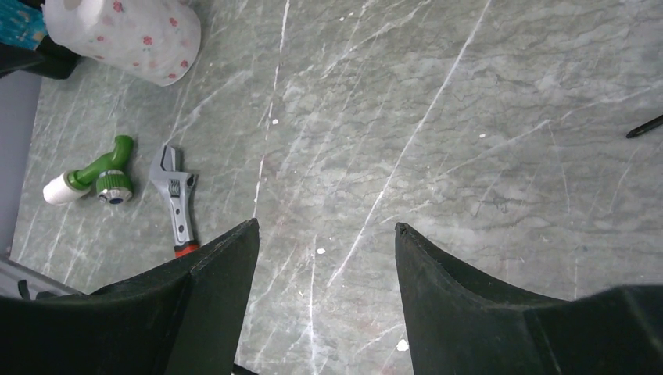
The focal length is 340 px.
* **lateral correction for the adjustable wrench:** Left.
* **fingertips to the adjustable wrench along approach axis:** 177 millimetres.
